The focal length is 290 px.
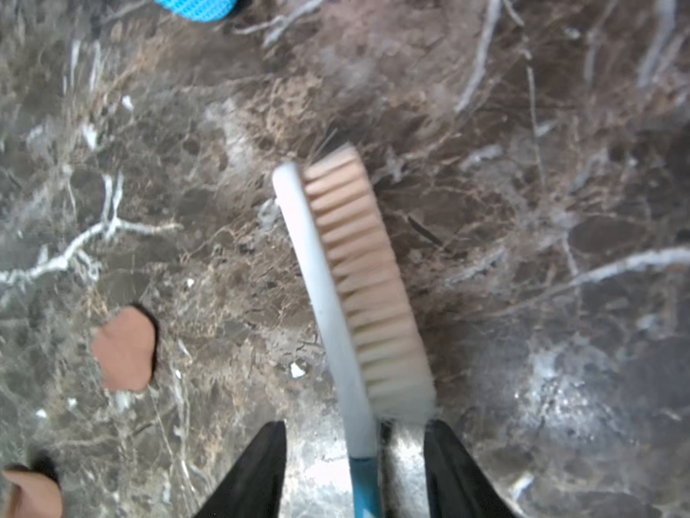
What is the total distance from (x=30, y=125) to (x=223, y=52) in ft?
0.459

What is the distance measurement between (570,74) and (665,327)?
0.086 meters

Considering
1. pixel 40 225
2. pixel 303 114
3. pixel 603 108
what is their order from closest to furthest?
pixel 603 108
pixel 303 114
pixel 40 225

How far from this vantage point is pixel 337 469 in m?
0.125

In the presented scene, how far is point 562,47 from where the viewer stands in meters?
0.101

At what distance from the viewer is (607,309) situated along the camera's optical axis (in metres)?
0.097

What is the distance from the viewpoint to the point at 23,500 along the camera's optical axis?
0.185m

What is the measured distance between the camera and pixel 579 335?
10.0 centimetres

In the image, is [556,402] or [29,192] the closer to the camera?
[556,402]

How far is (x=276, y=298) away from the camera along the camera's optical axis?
134mm

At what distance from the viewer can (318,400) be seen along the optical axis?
0.128 meters

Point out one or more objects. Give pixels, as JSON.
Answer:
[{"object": "brush", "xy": [352, 279]}]

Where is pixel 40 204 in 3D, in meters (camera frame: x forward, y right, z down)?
(0.180, -0.184, -0.031)

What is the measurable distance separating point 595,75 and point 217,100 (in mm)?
154

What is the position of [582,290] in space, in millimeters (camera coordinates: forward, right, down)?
(99, 83, 10)

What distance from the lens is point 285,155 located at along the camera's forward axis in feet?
0.434

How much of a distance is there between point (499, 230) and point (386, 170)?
0.049 m

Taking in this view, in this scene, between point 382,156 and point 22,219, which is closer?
point 382,156
